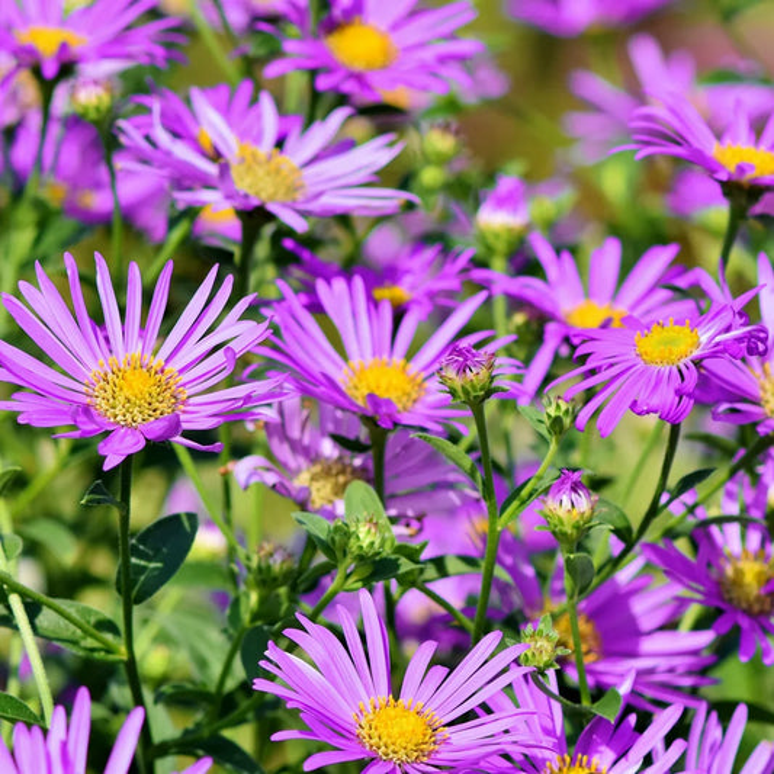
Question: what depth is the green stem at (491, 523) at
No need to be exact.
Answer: approx. 10 in

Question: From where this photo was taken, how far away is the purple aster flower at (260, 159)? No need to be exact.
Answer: approx. 13 in

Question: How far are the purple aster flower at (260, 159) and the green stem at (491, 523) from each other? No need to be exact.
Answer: approx. 4 in

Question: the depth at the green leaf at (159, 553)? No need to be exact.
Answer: approx. 11 in

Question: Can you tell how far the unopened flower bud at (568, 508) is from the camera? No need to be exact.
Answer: approx. 10 in

